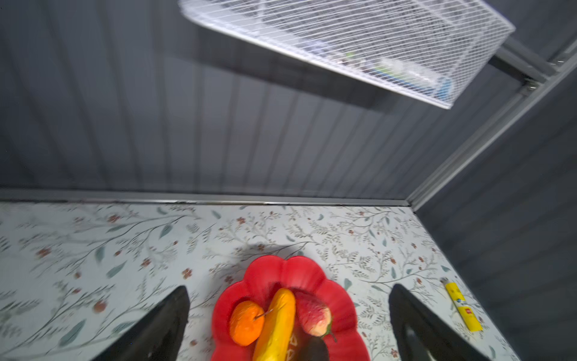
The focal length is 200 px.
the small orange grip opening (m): 0.050
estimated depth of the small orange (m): 0.296
